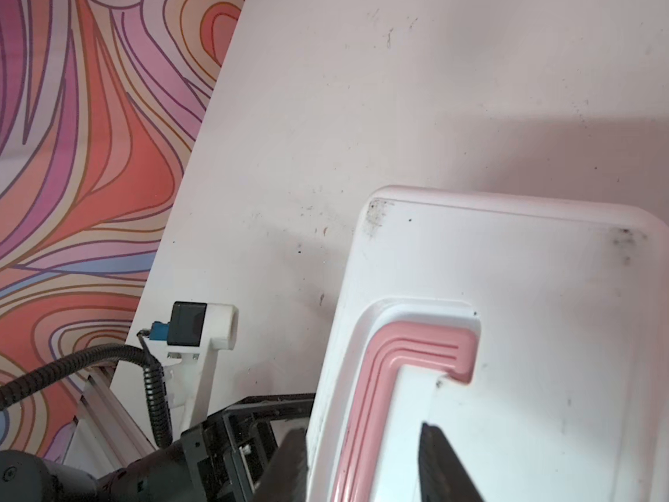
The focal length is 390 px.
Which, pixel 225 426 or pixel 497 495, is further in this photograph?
pixel 225 426

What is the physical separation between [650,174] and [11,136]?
0.66 metres

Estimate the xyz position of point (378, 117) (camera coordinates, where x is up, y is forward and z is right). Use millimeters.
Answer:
(126, 385, 45)

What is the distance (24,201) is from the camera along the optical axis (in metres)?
0.53

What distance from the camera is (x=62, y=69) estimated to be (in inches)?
20.30

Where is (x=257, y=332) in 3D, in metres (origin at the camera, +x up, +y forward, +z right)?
(-0.080, 0.429, -0.081)

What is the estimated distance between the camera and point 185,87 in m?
0.63

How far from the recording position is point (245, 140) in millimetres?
516

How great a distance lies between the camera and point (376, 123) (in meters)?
0.39

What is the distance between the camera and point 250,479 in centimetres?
23.8

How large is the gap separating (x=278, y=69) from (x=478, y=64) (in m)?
0.28

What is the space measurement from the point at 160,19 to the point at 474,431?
2.152 ft

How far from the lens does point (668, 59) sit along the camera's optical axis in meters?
0.24

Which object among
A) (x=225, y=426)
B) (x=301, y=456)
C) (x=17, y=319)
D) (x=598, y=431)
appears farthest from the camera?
(x=17, y=319)

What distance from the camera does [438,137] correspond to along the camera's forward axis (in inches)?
13.31

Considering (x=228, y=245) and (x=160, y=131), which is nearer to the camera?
(x=228, y=245)

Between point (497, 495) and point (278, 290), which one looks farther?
point (278, 290)

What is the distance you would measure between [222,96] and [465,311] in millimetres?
524

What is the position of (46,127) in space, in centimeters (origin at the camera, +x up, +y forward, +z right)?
(15.3, 52.2, -37.1)

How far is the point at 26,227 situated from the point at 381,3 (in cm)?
52.1

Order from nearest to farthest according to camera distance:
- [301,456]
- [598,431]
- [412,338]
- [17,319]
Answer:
[301,456]
[598,431]
[412,338]
[17,319]

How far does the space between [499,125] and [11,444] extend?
28.89 inches

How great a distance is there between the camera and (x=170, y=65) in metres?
0.61
